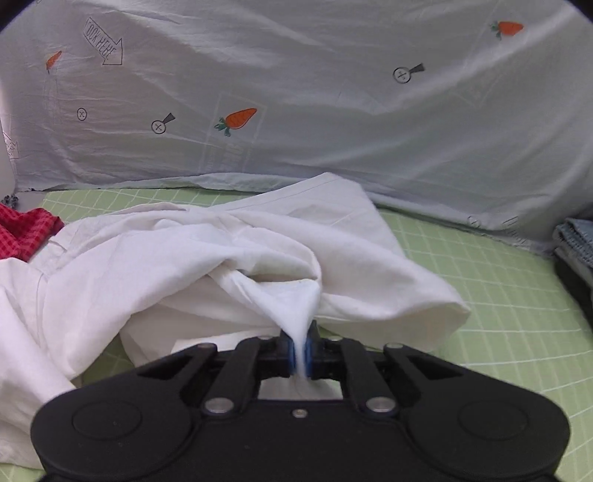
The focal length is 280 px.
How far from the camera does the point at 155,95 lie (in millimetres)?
345

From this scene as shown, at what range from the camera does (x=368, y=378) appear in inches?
2.64

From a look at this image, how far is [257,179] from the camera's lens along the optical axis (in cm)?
43.9

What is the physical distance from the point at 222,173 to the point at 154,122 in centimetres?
15.5

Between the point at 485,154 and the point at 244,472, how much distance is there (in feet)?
1.675

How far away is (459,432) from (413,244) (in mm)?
377

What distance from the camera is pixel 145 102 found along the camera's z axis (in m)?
0.352

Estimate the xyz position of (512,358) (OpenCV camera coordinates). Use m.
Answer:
(0.246, 0.119, 0.241)

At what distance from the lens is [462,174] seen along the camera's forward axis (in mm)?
406

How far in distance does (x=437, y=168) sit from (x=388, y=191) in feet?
0.314

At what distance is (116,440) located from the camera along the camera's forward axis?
0.037m

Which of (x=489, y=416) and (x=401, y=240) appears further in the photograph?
(x=401, y=240)

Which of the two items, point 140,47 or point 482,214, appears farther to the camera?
point 482,214

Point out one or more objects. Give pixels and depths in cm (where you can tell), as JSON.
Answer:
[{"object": "pale grey sheet", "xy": [334, 111], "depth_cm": 37.6}, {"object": "outlined arrow", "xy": [104, 46]}]

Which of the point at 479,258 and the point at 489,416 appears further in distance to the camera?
the point at 479,258

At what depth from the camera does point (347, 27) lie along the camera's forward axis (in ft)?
0.936

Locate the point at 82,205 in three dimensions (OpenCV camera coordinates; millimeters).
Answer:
(-399, -94, 379)

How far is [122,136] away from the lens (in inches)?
15.27
